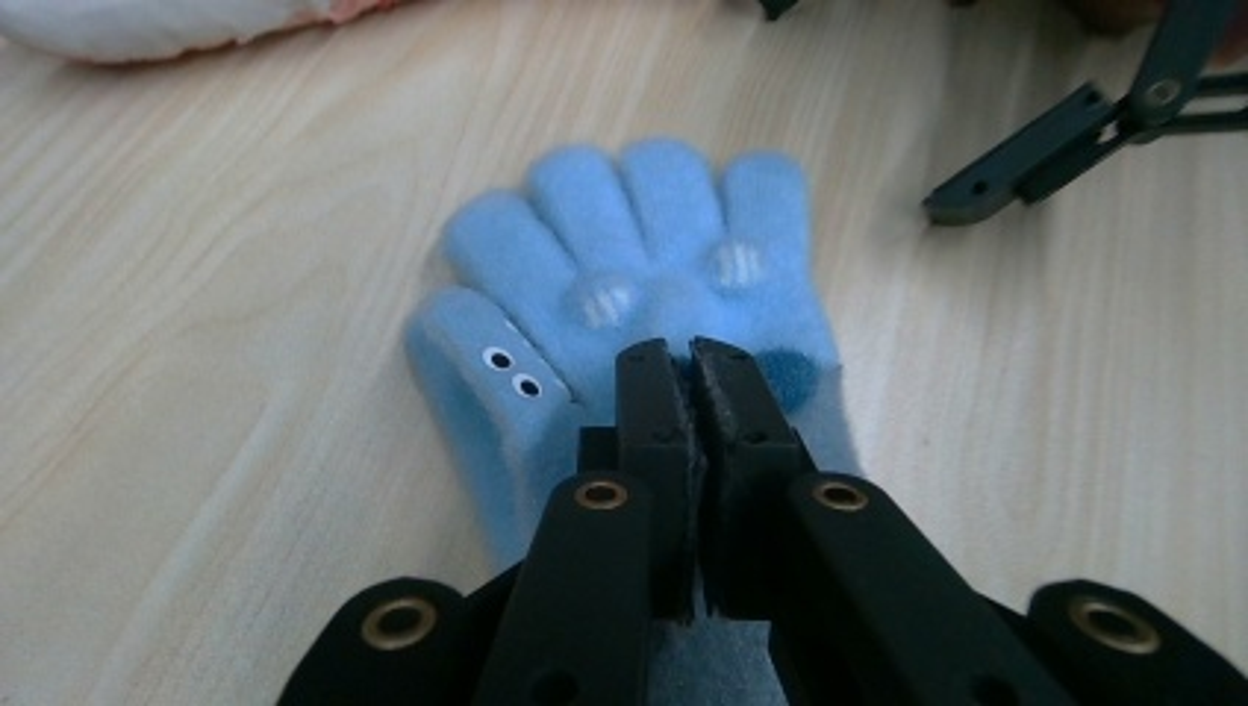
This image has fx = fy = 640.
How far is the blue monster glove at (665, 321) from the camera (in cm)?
13.7
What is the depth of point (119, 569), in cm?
11.5
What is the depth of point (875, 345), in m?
0.153
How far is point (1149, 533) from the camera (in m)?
0.143
